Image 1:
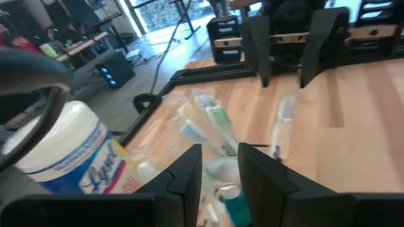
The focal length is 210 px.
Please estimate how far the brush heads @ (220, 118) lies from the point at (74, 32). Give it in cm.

About 421 cm

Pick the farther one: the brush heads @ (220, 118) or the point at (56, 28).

The point at (56, 28)

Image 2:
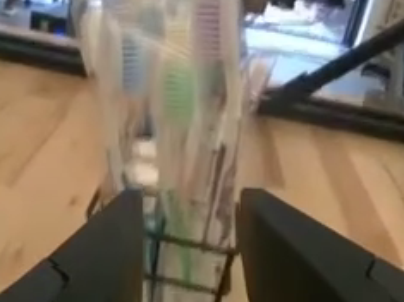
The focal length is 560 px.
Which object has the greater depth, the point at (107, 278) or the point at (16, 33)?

The point at (16, 33)

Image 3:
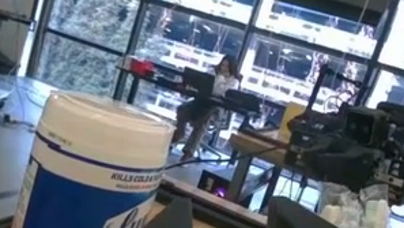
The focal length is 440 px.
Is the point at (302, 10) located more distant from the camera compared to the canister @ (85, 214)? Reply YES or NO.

YES

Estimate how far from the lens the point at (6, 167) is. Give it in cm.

About 300 cm

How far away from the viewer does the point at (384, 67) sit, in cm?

About 436 cm

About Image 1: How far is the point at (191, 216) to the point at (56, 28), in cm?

About 429 cm

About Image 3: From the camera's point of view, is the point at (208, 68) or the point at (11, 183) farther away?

The point at (208, 68)

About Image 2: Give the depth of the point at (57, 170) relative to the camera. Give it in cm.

About 50 cm

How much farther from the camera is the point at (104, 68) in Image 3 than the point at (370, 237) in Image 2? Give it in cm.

471 cm

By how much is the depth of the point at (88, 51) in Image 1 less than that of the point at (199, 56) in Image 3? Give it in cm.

136 cm

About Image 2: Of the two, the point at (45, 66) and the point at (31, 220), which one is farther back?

The point at (45, 66)

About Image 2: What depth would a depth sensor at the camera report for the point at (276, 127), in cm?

About 72 cm

